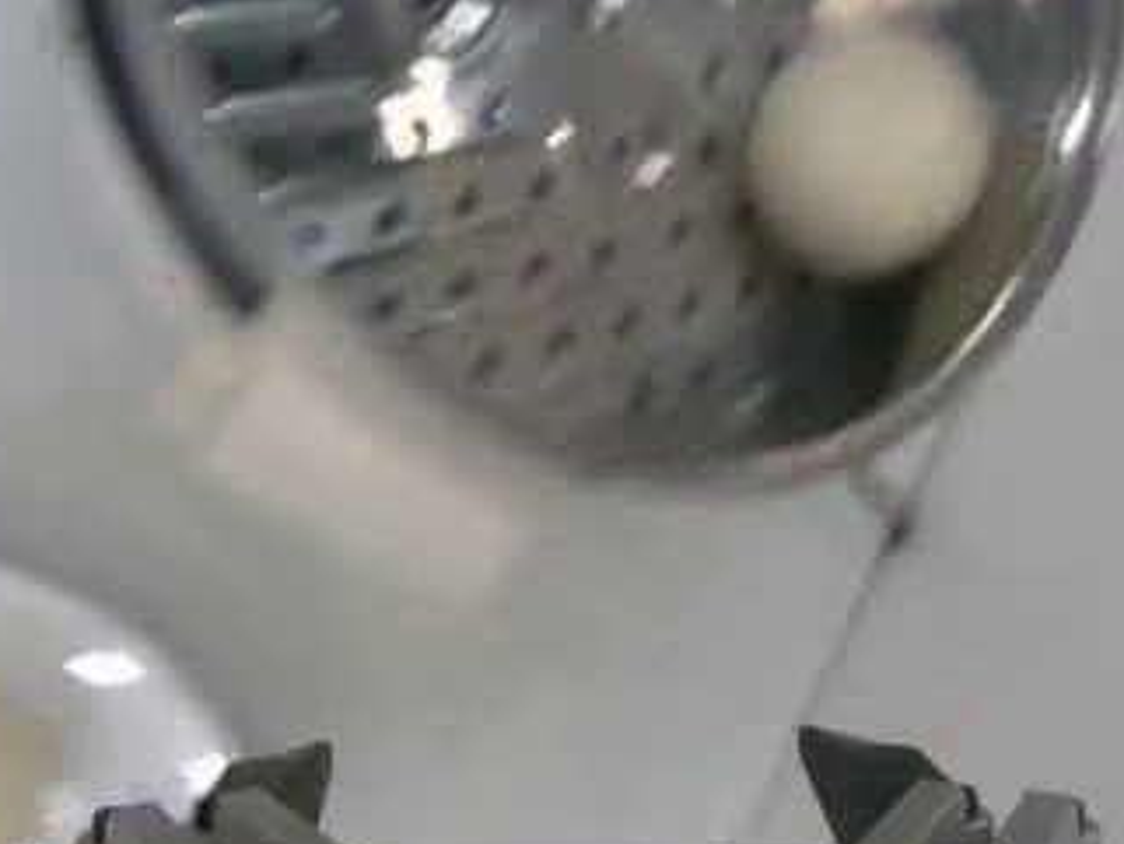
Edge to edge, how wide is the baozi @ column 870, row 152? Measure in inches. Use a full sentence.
The span of the baozi @ column 870, row 152 from edge to edge is 3.2 in.

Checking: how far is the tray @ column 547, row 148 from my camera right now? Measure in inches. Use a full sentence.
The camera sees the tray @ column 547, row 148 at a depth of 13.3 in.

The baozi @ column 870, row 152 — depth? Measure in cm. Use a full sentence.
In this image, the depth of the baozi @ column 870, row 152 is roughly 35.6 cm.

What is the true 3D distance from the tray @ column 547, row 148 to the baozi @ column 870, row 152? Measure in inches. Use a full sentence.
distance from the tray @ column 547, row 148 to the baozi @ column 870, row 152 is roughly 4.0 in

